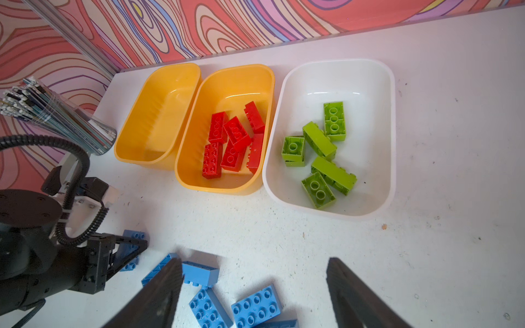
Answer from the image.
Getting the blue brick at column 254, row 310 to the white container at column 358, row 82 means moving it which way on screen, right or left? right
Which way along the image's horizontal axis does the yellow tray at column 236, row 85 need to go to meet the white container at column 358, row 82? Reply with left or right. right
In this image, should the gripper shift left or right to widen the gap between itself and the red lego at column 212, row 171? right
